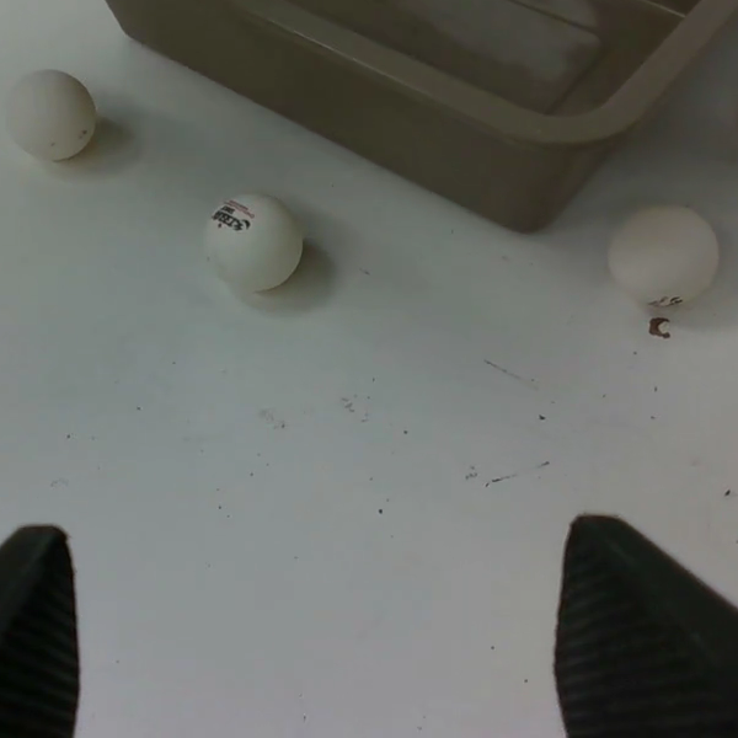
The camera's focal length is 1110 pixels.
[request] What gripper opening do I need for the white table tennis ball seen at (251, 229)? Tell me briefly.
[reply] Something like 39 mm.
